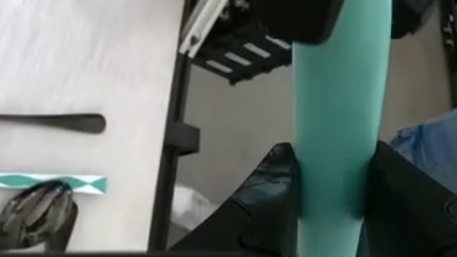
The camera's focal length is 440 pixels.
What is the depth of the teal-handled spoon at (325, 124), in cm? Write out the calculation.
Physical size ≈ 1.8 cm
Endpoints: (295, 124), (379, 124)
Apparent size = 379 − 295 = 84 px
Distance = focal length × physical size / apparent size = 440 × 1.8 / 84 = 9.4 cm
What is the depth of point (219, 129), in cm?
154.9
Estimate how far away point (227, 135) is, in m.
1.57
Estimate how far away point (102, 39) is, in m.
0.40
